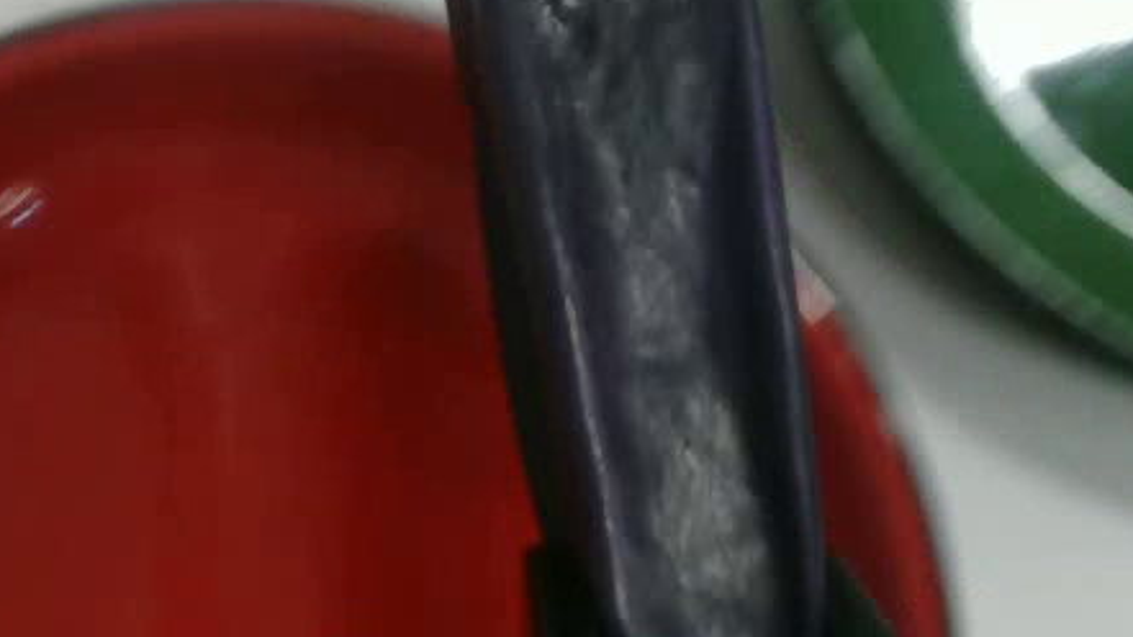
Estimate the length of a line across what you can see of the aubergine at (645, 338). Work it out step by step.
True size ≈ 3.2 cm
Opposite edges: (504, 359), (797, 317)
Size in the image = √((797 − 504)² + (359 − 317)²) = 296 px
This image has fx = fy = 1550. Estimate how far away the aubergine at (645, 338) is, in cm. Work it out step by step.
Distance = focal length × true size ÷ size in the image = 1550 × 3.2 ÷ 296 = 16.8 cm
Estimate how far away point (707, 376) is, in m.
0.162
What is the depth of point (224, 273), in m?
0.310
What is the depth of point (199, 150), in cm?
30.8
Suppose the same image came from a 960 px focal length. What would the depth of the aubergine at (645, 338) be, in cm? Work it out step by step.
Distance = focal length × true size ÷ size in the image = 960 × 3.2 ÷ 296 = 10.4 cm
